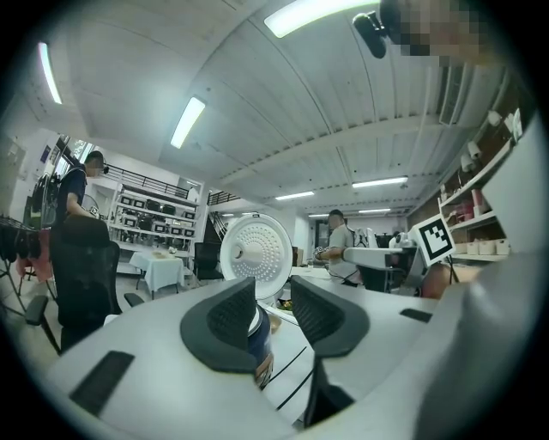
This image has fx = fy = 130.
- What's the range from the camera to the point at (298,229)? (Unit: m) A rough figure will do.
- 5.11 m
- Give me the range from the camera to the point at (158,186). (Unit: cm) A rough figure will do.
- 571 cm
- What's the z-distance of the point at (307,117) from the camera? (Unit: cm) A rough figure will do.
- 154 cm
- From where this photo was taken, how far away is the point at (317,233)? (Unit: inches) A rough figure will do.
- 221 in
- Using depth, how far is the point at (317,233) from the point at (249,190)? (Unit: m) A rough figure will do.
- 3.52 m
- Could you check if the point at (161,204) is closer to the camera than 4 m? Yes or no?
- Yes
